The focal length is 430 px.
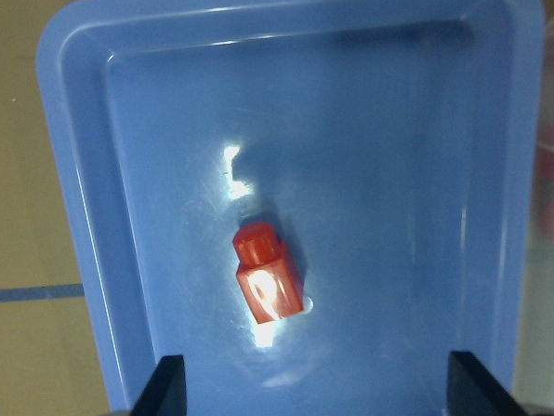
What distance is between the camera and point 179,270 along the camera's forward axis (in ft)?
0.93

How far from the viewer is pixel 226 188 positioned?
0.27 m

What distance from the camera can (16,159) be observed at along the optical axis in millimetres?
266

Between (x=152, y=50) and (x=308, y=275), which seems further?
(x=308, y=275)

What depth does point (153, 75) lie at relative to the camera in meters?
0.25

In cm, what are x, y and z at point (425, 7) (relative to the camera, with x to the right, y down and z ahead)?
(7.8, -10.5, 22.5)

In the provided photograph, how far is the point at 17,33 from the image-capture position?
0.25 m

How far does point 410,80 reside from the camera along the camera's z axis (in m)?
0.24

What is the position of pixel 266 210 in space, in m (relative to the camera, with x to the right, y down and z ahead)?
(-0.007, 0.002, 0.271)

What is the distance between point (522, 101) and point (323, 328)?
0.18m

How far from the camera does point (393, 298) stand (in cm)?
28.3

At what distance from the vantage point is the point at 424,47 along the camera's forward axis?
0.24 m

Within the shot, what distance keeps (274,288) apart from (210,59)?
0.14 meters

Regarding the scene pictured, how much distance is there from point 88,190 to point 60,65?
6.6cm

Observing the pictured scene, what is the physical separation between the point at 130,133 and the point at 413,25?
0.17 metres

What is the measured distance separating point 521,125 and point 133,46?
213 mm

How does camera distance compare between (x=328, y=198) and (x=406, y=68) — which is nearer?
(x=406, y=68)

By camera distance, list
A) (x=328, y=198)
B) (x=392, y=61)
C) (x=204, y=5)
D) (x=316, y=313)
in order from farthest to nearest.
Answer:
1. (x=316, y=313)
2. (x=328, y=198)
3. (x=392, y=61)
4. (x=204, y=5)

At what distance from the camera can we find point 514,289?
0.24 metres

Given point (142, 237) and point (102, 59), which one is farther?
point (142, 237)

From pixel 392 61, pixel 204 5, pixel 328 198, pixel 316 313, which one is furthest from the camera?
pixel 316 313

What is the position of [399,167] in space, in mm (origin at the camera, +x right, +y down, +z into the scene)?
(74, -25, 259)

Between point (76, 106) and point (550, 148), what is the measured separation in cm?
26.5
